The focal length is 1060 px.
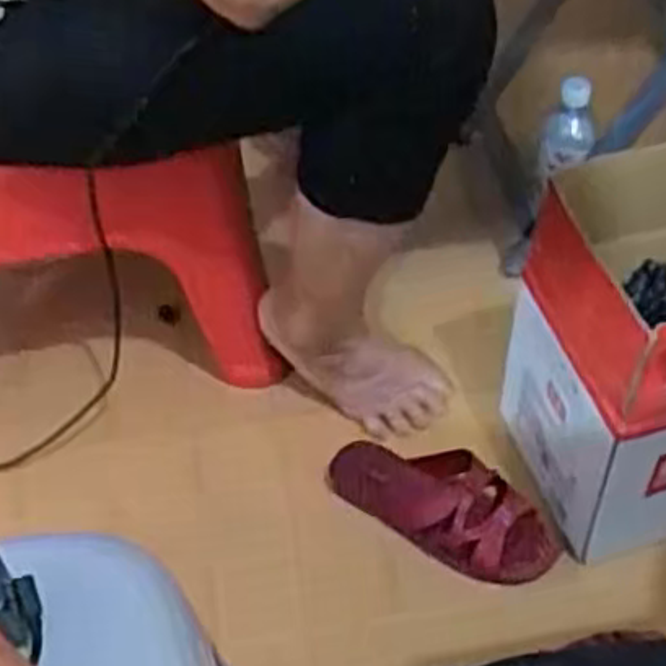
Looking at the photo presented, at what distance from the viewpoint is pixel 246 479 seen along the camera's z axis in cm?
105.2

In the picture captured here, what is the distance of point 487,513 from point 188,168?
0.409 m

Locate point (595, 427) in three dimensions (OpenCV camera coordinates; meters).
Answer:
(0.225, 0.081, 0.890)

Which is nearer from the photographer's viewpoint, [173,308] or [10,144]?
[10,144]

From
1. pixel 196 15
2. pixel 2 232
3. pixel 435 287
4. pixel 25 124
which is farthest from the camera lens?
pixel 435 287

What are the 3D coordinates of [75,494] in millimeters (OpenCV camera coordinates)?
(-245, 157, 1046)

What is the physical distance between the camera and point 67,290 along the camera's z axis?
117.9 cm

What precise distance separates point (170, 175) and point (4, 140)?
0.419ft

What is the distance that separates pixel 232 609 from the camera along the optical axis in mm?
1037

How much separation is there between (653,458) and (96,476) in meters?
0.533

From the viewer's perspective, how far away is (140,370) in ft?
3.734

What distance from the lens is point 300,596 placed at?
1026 mm

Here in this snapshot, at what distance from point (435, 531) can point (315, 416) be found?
0.191 metres

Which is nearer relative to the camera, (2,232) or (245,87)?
(245,87)

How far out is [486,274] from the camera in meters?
1.263

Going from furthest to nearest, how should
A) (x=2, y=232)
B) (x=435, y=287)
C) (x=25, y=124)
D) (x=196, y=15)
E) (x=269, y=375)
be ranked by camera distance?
(x=435, y=287)
(x=269, y=375)
(x=2, y=232)
(x=25, y=124)
(x=196, y=15)

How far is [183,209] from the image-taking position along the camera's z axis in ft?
3.124

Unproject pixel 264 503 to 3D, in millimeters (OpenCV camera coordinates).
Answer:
(-66, 169, 1042)

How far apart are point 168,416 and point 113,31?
0.415m

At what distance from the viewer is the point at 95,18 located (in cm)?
80.6

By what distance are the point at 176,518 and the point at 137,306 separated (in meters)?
0.282

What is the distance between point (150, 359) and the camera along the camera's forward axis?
1.159 m

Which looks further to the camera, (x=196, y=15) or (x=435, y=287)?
(x=435, y=287)
